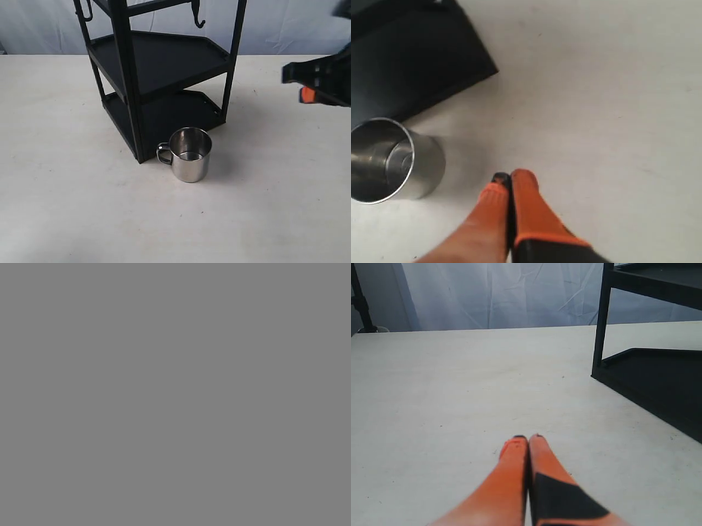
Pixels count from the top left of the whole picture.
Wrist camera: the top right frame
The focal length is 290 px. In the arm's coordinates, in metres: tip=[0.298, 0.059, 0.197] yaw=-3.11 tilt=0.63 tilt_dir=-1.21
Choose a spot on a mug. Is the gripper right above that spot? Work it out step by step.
Mug: pixel (384, 160)
Going straight down, the gripper lands at: (552, 189)
Offset right in the picture ≈ -0.204 m
Offset up in the picture ≈ 0.032 m
Picture right, in the arm's axes = (cos(yaw), sin(yaw)) = (cos(-3.11), sin(-3.11)) = (-1.000, -0.032)
Picture up, in the arm's axes = (-sin(yaw), cos(yaw)) = (0.032, -1.000)
Move = offset right × picture right + offset up × picture up = -0.204 × (-1.000, -0.032) + 0.032 × (0.032, -1.000) = (0.205, -0.025) m
Target = tip + move = (0.298, 0.059) + (0.205, -0.025) = (0.503, 0.034) m
Length of the move = √(0.205² + (-0.025)²) = 0.207 m
Lined up (within 0.02 m)? 0.207 ≥ 0.02, so no
